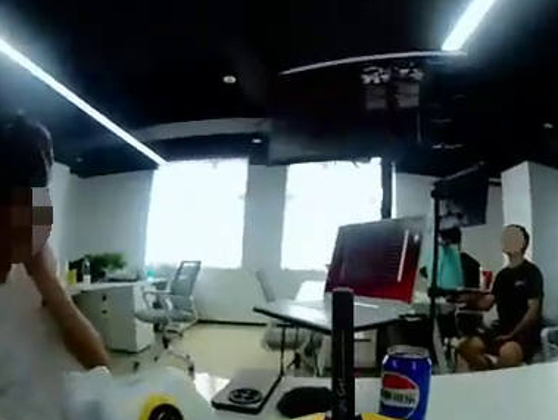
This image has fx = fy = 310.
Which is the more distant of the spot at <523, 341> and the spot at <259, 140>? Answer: The spot at <259, 140>, by depth.
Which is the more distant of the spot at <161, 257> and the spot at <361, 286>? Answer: The spot at <161, 257>, by depth.
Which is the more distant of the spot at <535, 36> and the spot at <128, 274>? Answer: The spot at <128, 274>, by depth.
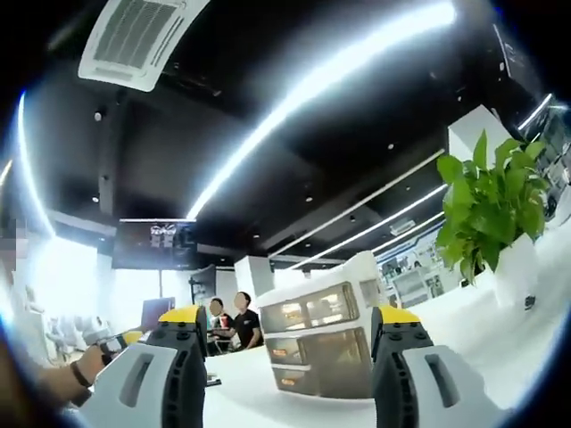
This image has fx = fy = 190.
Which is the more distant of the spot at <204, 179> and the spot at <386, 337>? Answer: The spot at <204, 179>, by depth.
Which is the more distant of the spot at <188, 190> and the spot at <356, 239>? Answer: The spot at <356, 239>, by depth.
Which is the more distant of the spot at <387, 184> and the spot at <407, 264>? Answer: The spot at <407, 264>, by depth.
